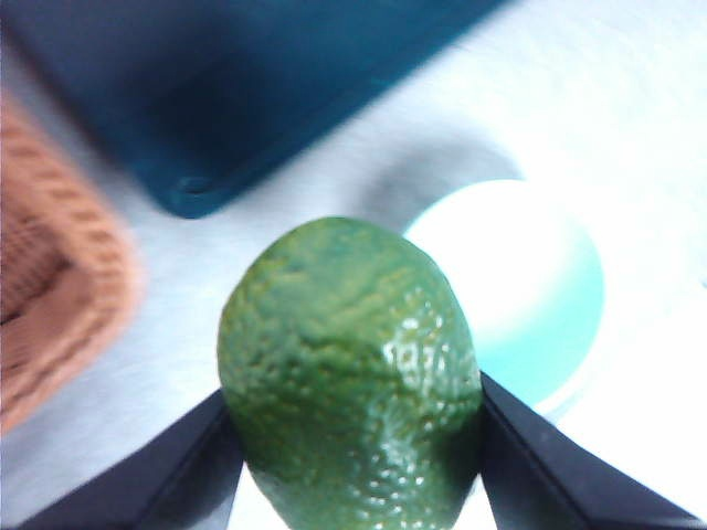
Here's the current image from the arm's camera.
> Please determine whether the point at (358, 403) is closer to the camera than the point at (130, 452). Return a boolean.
True
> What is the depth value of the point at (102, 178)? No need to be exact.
Approximately 246 mm
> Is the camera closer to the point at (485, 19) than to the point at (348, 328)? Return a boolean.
False
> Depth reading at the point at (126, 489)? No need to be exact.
Approximately 75 mm
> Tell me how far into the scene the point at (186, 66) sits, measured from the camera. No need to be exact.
Approximately 246 mm
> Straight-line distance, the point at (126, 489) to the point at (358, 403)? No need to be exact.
Approximately 37 mm
